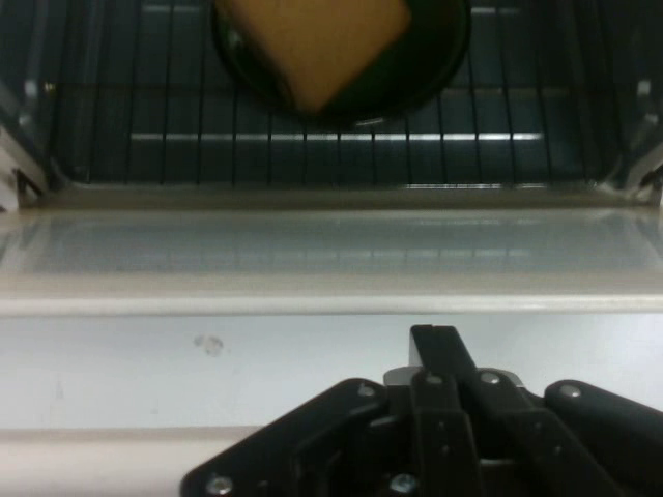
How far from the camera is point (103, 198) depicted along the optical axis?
17.23 inches

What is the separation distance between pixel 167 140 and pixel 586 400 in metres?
0.390

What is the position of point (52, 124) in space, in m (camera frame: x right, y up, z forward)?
(-0.197, 0.087, 0.447)

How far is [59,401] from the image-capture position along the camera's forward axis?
412mm

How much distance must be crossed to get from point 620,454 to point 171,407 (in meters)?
0.336

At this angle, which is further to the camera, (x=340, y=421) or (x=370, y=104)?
(x=370, y=104)

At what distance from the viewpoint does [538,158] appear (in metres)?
0.465

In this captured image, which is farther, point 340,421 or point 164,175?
point 164,175

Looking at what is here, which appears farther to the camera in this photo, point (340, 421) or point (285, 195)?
point (285, 195)

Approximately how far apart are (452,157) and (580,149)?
0.096 m

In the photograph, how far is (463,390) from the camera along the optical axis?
0.448 ft

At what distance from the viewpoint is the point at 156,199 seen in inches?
17.19

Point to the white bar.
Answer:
(155, 295)

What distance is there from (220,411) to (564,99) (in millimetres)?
339

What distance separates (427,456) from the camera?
102 millimetres

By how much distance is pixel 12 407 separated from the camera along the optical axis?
41.0 centimetres

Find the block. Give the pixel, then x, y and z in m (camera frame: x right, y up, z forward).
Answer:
(310, 40), at (-0.014, 0.136, 0.413)

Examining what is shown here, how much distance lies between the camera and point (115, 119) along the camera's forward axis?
466 mm

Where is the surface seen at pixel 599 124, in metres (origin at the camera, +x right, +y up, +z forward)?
(0.196, 0.091, 0.465)

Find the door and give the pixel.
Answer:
[310,259]

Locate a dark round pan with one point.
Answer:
[440,62]
